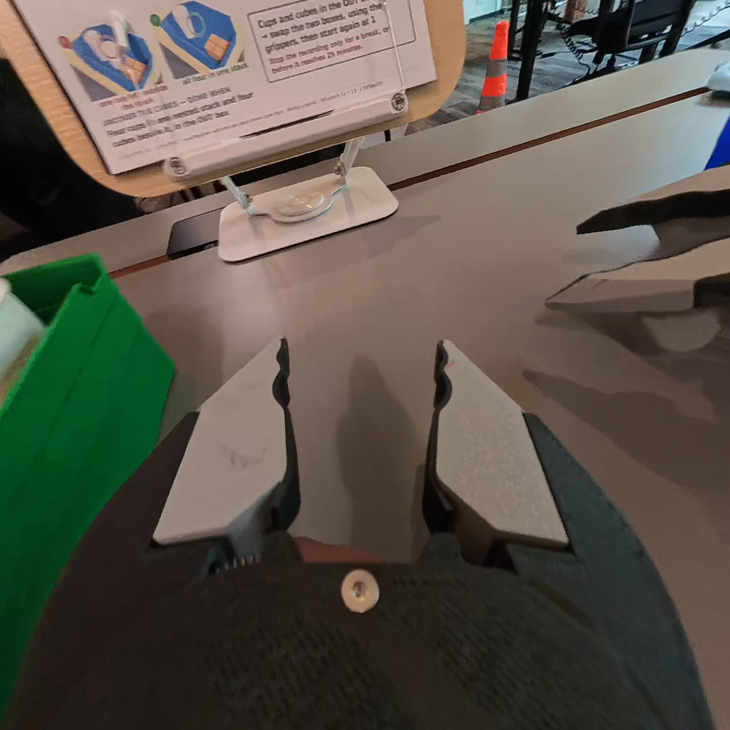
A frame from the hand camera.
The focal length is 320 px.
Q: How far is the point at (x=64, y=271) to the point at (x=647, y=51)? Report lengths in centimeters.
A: 395.6cm
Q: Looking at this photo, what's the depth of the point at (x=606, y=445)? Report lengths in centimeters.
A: 18.1cm
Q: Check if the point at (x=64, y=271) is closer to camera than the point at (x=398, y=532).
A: No
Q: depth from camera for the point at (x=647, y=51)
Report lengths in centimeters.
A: 244.1cm
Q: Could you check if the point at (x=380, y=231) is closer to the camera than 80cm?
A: Yes
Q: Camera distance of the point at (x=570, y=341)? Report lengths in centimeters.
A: 22.9cm
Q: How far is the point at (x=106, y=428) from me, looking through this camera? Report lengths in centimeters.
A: 18.4cm
